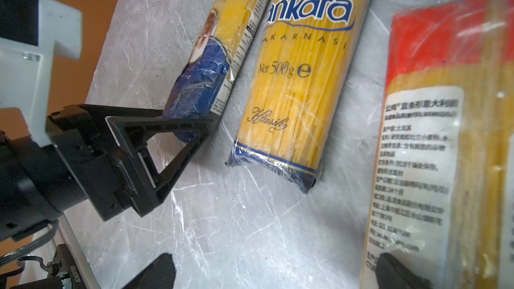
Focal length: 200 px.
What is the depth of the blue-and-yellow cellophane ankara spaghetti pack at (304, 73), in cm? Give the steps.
Actual size ≈ 6.6 cm
Opposite edges: (258, 60), (342, 85)
Apparent size = √((342 - 258)² + (85 - 60)²) = 88 px
Depth = focal length · actual size / apparent size = 200 · 6.6 / 88 = 15.0 cm
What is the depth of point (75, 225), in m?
0.38
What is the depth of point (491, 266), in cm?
7.7
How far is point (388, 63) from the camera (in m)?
0.12
